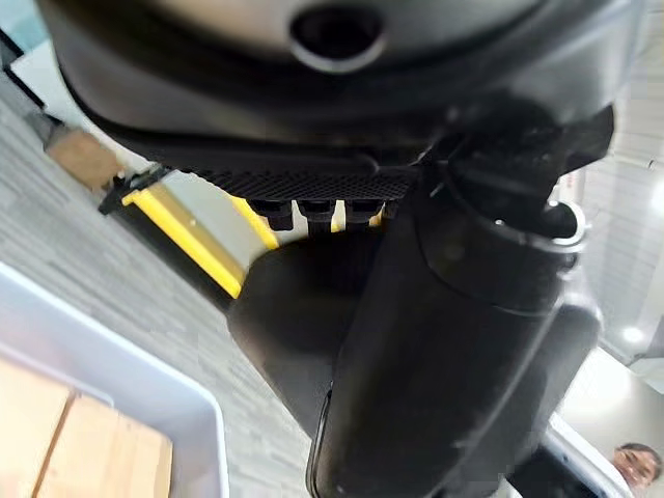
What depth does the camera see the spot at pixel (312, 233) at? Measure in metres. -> 0.111 m
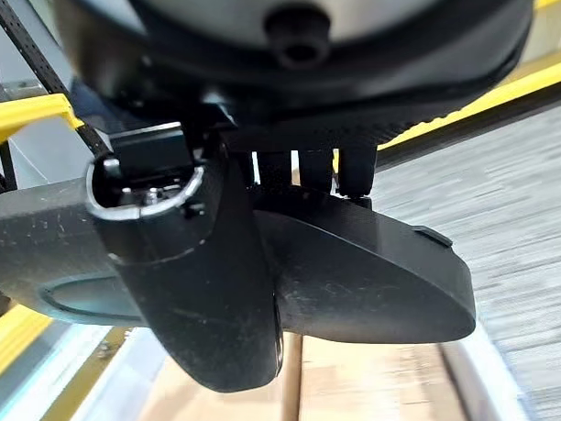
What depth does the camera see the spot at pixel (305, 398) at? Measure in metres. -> 0.353 m
